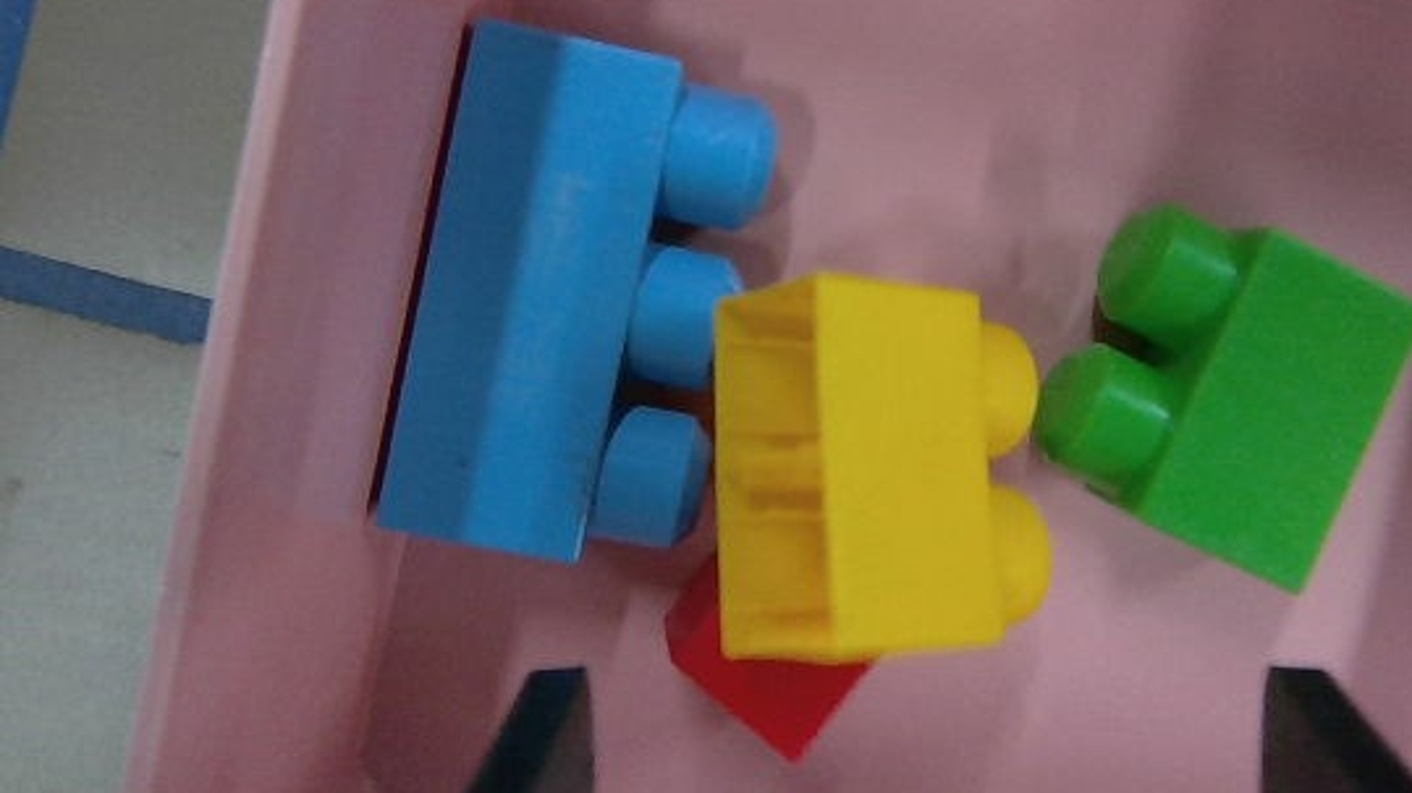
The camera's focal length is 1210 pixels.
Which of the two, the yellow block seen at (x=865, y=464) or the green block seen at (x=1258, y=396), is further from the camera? The green block sits farther back.
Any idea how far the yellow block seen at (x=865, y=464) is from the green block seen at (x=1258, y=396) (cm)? Close to 9.6 centimeters.
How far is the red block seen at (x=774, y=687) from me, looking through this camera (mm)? Depth: 234 millimeters.
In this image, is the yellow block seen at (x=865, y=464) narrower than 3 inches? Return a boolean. True
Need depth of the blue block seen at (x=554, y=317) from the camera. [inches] 8.8 inches, roughly.
